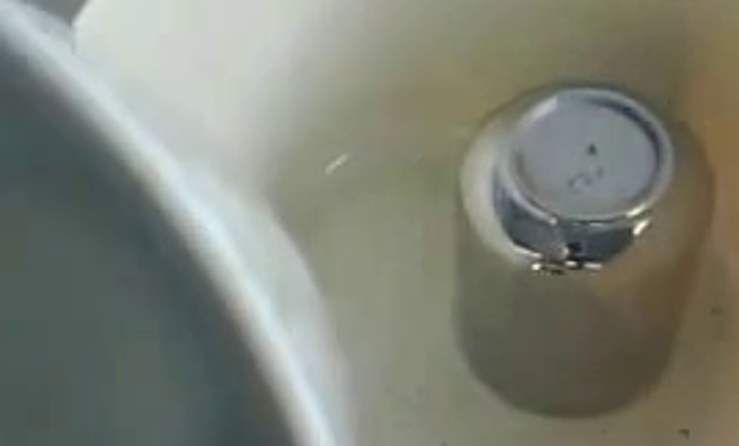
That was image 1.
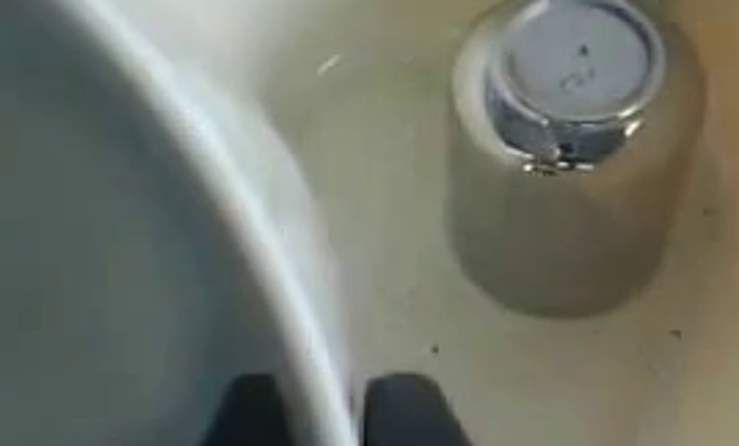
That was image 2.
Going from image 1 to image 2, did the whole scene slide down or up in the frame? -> up
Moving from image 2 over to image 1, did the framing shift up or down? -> up
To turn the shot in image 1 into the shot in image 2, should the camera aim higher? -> no
